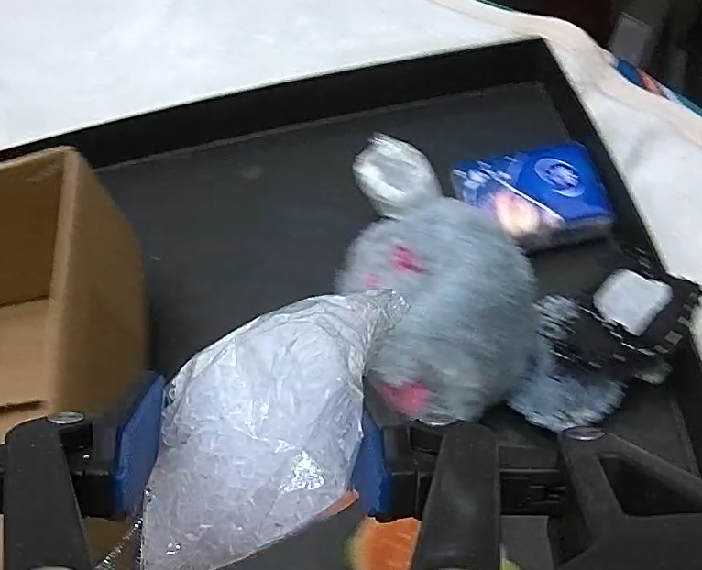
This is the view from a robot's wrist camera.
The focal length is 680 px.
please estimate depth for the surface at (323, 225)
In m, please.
The surface at (323, 225) sits about 0.363 meters away.
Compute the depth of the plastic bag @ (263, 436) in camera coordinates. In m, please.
0.116 meters from the camera.
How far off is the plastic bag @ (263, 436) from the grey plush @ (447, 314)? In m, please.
Somewhere around 0.141 meters.
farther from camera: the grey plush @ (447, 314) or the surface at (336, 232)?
the surface at (336, 232)
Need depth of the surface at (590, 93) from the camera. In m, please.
It's roughly 0.385 meters from the lens.
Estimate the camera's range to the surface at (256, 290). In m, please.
The depth is 0.346 meters.
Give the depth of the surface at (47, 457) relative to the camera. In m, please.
About 0.081 meters.
